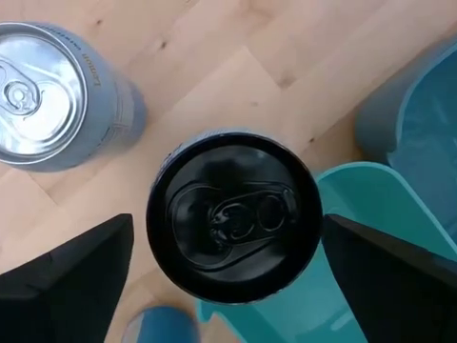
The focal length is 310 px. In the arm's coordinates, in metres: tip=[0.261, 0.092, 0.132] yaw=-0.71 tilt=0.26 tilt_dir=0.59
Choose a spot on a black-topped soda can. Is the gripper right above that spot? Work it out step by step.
Black-topped soda can: pixel (233, 218)
Where the gripper would land: (233, 228)
Gap right in the image ≈ -0.002 m
Gap up in the image ≈ 0.007 m
Image right, in the arm's axes = (cos(yaw), sin(yaw)) = (cos(-0.71), sin(-0.71)) = (0.758, -0.652)
Image up, in the arm's axes = (-sin(yaw), cos(yaw)) = (0.652, 0.758)
Move = gap right × image right + gap up × image up = -0.002 × (0.758, -0.652) + 0.007 × (0.652, 0.758) = (0.003, 0.007) m
Target = tip + move = (0.261, 0.092) + (0.003, 0.007) = (0.264, 0.099) m
Length of the move = √(0.003² + 0.007²) = 0.008 m
Lined up (within 0.02 m)? 0.008 < 0.02, so yes
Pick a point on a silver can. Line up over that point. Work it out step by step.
Silver can: pixel (23, 90)
Where the gripper would land: (233, 228)
Gap right in the image ≈ -0.081 m
Gap up in the image ≈ 0.051 m
Image right, in the arm's axes = (cos(yaw), sin(yaw)) = (cos(-0.71), sin(-0.71)) = (0.758, -0.652)
Image up, in the arm's axes = (-sin(yaw), cos(yaw)) = (0.652, 0.758)
Move = gap right × image right + gap up × image up = -0.081 × (0.758, -0.652) + 0.051 × (0.652, 0.758) = (-0.028, 0.091) m
Target = tip + move = (0.261, 0.092) + (-0.028, 0.091) = (0.233, 0.183) m
Length of the move = √((-0.028)² + 0.091²) = 0.095 m
Already lined up (within 0.02 m)? 0.095 ≥ 0.02, so no
